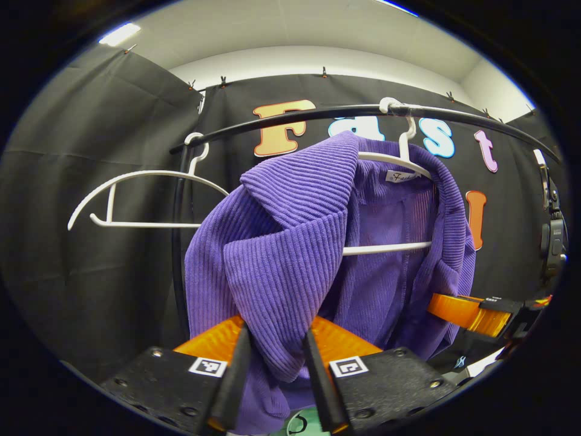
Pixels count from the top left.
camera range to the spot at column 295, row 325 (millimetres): 95
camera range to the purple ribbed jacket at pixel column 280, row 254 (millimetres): 97
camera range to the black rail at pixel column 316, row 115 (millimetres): 206
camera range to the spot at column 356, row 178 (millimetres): 168
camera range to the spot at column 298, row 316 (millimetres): 95
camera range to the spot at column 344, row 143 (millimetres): 132
